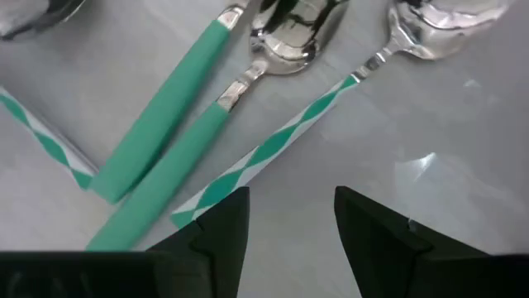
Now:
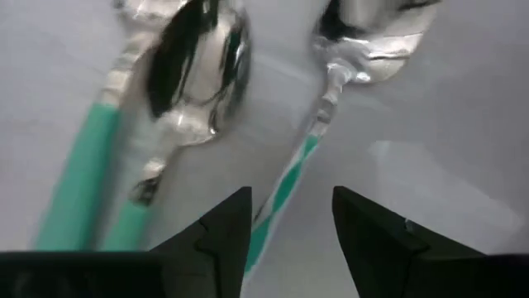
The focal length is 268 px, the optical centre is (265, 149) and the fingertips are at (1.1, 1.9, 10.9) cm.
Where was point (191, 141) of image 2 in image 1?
[275, 70]
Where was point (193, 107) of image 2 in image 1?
[290, 37]
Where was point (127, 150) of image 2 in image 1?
[223, 66]
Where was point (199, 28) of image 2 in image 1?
out of view
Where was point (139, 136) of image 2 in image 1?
[235, 58]
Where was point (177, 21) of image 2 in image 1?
out of view
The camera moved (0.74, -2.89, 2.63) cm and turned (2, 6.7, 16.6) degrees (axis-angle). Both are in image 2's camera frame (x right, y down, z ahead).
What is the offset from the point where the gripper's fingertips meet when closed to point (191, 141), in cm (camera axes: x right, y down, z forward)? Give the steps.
Match in image 1: (275, 70)
Lens distortion: small
Without the rotation = (275, 70) rotated by (-2, -6.7, -16.6) degrees = (222, 84)
Shift in y = 84 - 141 = -57 px
Pixels from centre = 84 - 149 = -65 px
Depth = (focal length * move down - pixels from centre * move ahead) / shift = (268 * (-2.89) - (-65) * 2.63) / (-57) = (-774.52 - (-170.95)) / (-57) = -603.57 / (-57) = 10.6 cm
Right of the camera = (x - centre x) * depth / focal length = (191 - 265) * 10.6 / 268 = -2.9 cm
Down from the camera = (y - centre y) * depth / focal length = (141 - 149) * 10.6 / 268 = -0.3 cm
From the fingertips = (right, down, depth) - fingertips = (-2.9, -0.3, 10.6) - (1.1, 1.9, 10.9) = (-4.0, -2.2, -0.3) cm
Between the fingers? no
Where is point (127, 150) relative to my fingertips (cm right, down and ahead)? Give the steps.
Match in image 1: (223, 66)
Lens distortion: small
Without the rotation = (223, 66) rotated by (-2, -6.7, -16.6) degrees = (170, 94)
Shift in y = 94 - 150 = -56 px
Pixels from centre = 94 - 149 = -55 px
Depth = (focal length * move down - pixels from centre * move ahead) / shift = (268 * (-2.89) - (-55) * 2.63) / (-56) = (-774.52 - (-144.65)) / (-56) = -629.87 / (-56) = 11.2 cm
Right of the camera = (x - centre x) * depth / focal length = (127 - 265) * 11.2 / 268 = -5.8 cm
Down from the camera = (y - centre y) * depth / focal length = (150 - 149) * 11.2 / 268 = 0.0 cm
From the fingertips = (right, down, depth) - fingertips = (-5.8, 0.0, 11.2) - (1.1, 1.9, 10.9) = (-6.9, -1.9, 0.3) cm
Between the fingers? no
